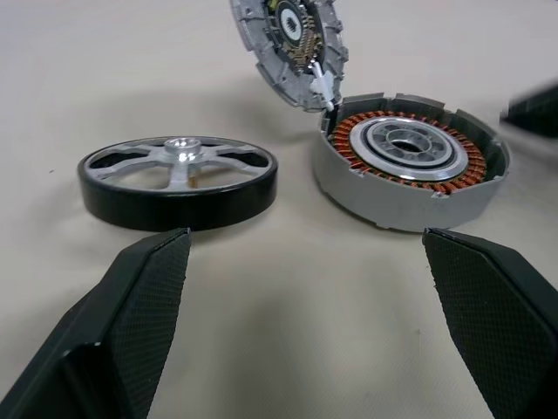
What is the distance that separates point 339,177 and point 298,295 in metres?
0.061

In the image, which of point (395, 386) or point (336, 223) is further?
point (336, 223)

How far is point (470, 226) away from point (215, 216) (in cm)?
12.5

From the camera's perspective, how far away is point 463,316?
0.270 ft

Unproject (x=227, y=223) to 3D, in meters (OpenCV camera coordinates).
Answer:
(-0.019, 0.005, 0.130)

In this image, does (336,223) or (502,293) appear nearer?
(502,293)

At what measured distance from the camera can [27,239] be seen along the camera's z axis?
0.146 meters

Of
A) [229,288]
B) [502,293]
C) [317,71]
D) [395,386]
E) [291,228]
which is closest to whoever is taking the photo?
[502,293]

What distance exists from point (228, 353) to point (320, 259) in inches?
2.17

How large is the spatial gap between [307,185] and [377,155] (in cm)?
3.9

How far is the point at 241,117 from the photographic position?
8.98 inches

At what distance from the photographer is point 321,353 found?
0.116 meters

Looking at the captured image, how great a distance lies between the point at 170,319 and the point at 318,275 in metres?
0.071

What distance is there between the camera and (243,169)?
14.8 centimetres

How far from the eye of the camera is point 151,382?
72mm

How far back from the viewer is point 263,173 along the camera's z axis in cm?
14.4

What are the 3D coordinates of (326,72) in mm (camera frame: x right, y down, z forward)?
(27, -78, 193)

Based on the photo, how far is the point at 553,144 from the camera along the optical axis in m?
0.231

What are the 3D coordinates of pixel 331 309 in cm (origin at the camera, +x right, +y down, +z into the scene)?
(2.0, 3.7, 12.8)

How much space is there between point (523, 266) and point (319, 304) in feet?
0.239

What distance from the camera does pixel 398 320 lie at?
0.124 meters

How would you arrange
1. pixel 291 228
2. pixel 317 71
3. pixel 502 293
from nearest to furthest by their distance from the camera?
pixel 502 293
pixel 291 228
pixel 317 71

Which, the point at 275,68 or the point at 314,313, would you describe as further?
the point at 275,68
